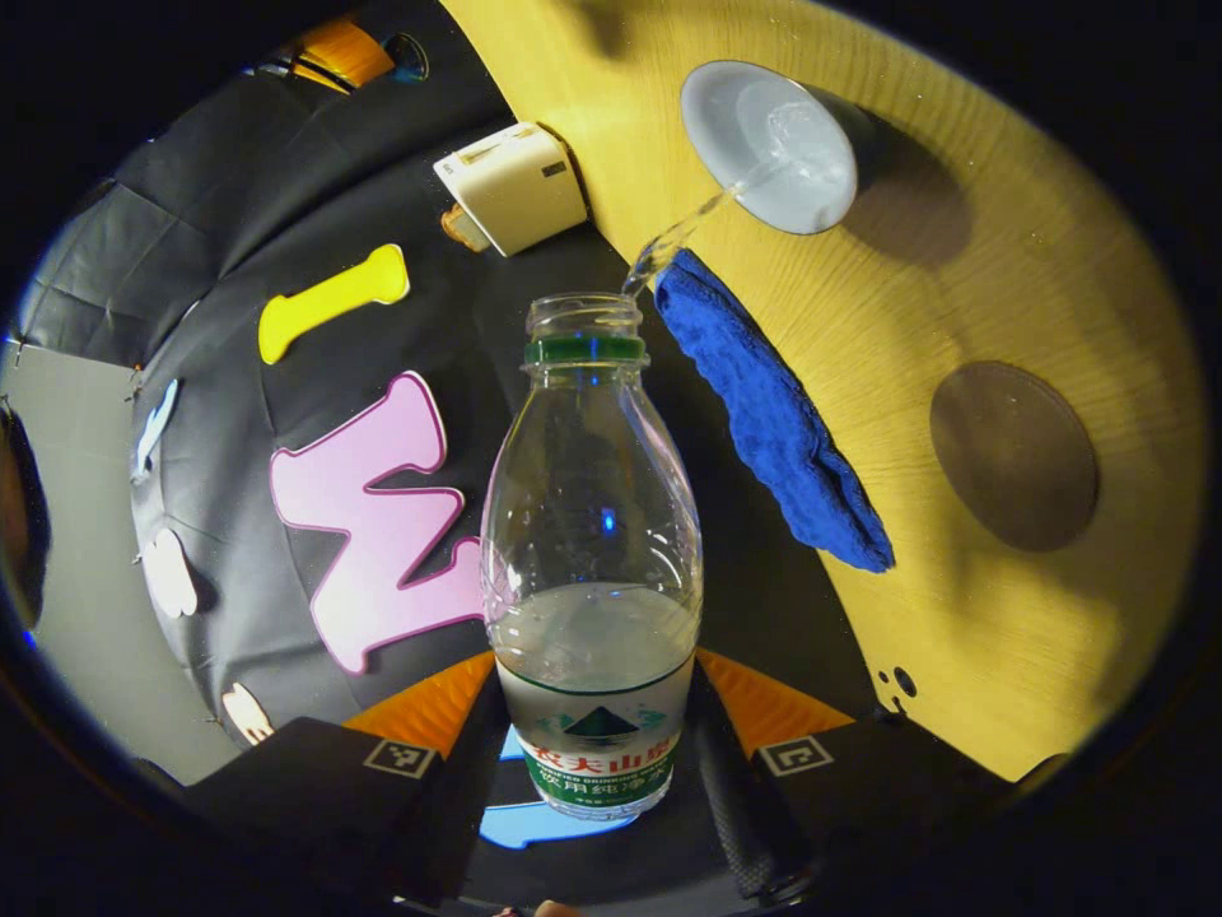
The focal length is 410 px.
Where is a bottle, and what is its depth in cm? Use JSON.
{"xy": [593, 558], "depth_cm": 9.0}
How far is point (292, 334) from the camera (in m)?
0.503
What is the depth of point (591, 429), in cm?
9.2
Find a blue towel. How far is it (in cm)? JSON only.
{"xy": [792, 456], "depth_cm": 30.8}
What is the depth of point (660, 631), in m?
0.094
